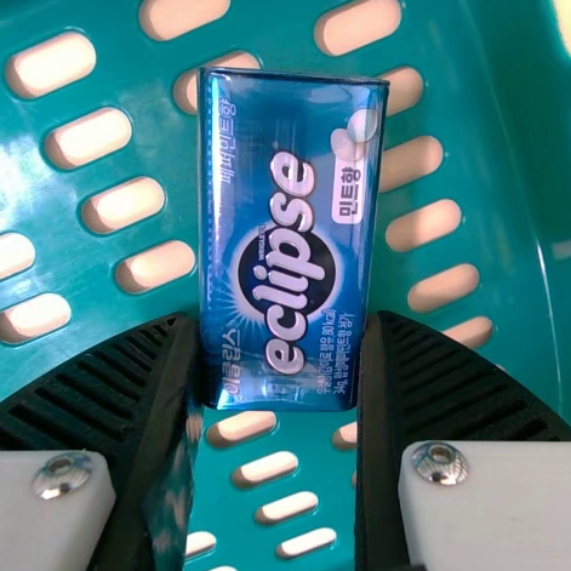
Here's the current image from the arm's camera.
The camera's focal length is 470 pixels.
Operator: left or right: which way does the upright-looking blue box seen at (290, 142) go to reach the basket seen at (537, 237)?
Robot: Right.
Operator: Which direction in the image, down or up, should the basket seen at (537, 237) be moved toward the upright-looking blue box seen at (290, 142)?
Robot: Up.
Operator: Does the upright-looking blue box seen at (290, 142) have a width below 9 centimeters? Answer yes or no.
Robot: Yes.
